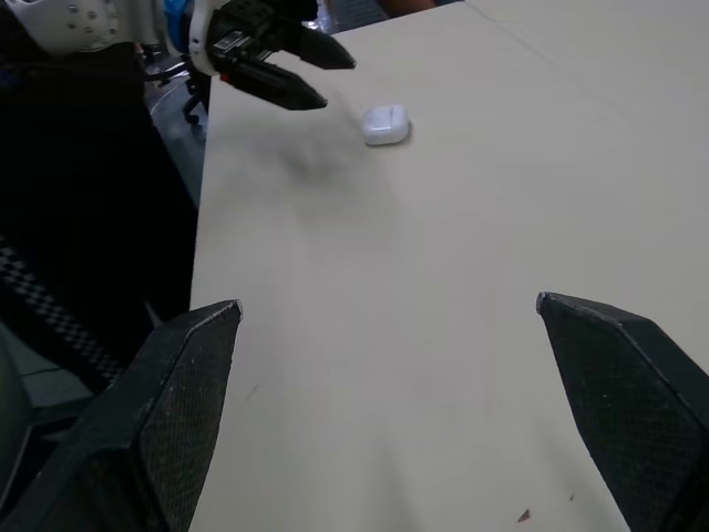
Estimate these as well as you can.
What's the distance to the spot at (184, 457) from the camera position (inches)?

2.7

Which is nearest the camera out of the spot at (576, 351) and the spot at (173, 469)?

spot at (173, 469)

From the camera's point of view, is the spot at (228, 45) more than 9 inches away?

yep

Tell me the distance between the spot at (576, 351) and the spot at (605, 469). I need it in inches.

0.9

Based on this photo, what's the distance between the spot at (184, 457) and the spot at (11, 80) (inches)?

16.7

